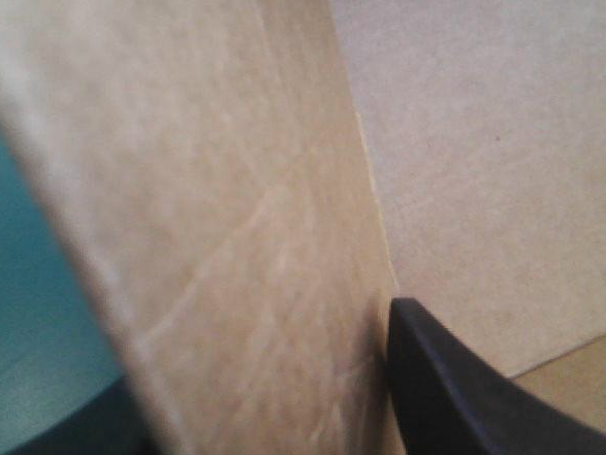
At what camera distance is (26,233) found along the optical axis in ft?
0.87

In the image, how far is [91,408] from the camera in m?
0.08

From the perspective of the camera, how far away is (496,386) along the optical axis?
0.08m

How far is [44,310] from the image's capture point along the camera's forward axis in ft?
0.88

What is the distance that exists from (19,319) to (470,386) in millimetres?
256

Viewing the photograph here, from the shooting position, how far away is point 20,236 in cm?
26.6

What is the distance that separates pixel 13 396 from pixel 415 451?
0.803 feet

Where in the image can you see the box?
(230, 239)

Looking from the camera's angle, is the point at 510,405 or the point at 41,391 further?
the point at 41,391

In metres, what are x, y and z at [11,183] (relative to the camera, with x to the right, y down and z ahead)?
(-0.151, -0.023, 0.265)

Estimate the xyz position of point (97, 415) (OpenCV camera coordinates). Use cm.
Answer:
(-3.0, 2.7, 7.6)

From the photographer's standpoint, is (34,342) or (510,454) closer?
(510,454)

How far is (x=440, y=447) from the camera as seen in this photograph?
84 millimetres

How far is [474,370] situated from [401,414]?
0.099 feet

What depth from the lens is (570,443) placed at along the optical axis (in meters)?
0.07

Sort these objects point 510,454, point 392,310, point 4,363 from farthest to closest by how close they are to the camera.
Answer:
point 4,363
point 392,310
point 510,454

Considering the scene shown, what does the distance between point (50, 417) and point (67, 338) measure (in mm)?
42

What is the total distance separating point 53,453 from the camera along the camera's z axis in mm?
66
